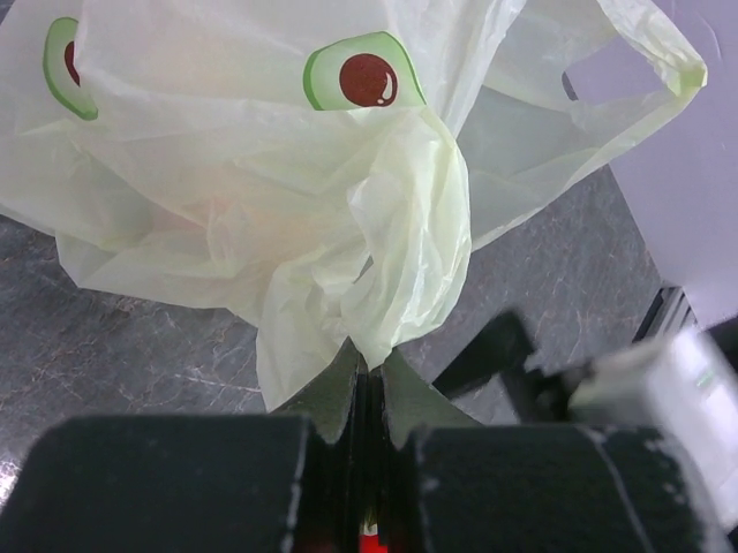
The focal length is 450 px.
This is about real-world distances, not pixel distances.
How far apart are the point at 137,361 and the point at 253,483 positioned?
316 mm

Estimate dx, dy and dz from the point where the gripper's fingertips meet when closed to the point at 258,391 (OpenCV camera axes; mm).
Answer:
(-88, 69, 199)

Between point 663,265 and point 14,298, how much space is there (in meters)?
0.879

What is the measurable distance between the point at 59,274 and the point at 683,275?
880 millimetres

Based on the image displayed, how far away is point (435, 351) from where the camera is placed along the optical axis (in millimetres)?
454

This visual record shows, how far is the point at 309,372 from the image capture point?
148mm

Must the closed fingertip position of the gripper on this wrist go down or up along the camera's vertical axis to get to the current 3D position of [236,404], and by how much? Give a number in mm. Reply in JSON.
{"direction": "down", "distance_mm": 77}

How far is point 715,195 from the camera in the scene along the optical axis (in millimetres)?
669

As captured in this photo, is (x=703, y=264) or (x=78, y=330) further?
(x=703, y=264)

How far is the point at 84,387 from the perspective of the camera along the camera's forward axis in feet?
0.939

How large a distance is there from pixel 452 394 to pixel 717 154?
0.652 meters

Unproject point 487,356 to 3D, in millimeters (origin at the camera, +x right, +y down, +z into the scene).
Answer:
(50, 35, 203)

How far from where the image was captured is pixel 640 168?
709 millimetres

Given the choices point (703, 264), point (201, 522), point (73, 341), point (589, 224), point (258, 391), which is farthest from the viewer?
point (703, 264)

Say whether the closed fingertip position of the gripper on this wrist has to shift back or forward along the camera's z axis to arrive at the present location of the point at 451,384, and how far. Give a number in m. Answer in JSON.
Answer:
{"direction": "forward", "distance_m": 0.074}

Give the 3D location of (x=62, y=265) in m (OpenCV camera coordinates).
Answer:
(-0.199, -0.008, 0.284)

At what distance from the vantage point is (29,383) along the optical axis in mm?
271

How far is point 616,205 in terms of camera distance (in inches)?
27.70

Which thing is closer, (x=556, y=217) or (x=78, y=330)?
(x=78, y=330)

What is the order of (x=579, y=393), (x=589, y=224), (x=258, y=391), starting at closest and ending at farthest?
1. (x=579, y=393)
2. (x=258, y=391)
3. (x=589, y=224)

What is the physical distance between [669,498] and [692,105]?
2.524 ft

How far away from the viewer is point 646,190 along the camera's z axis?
0.723 meters

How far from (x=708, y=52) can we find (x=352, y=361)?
28.14 inches

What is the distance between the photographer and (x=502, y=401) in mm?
499

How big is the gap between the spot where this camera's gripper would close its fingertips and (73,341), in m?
0.236

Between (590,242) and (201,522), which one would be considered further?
(590,242)

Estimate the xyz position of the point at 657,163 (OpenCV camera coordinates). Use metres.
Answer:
(0.435, -0.178, 0.690)
